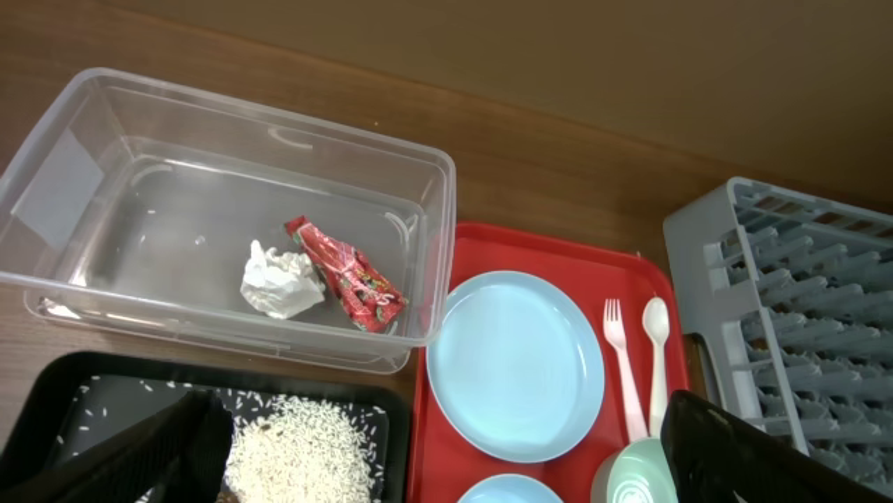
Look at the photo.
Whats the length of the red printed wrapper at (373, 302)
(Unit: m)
about 0.13 meters
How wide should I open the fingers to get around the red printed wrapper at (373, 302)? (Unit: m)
about 0.04 meters
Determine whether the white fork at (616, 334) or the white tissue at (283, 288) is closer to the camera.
the white tissue
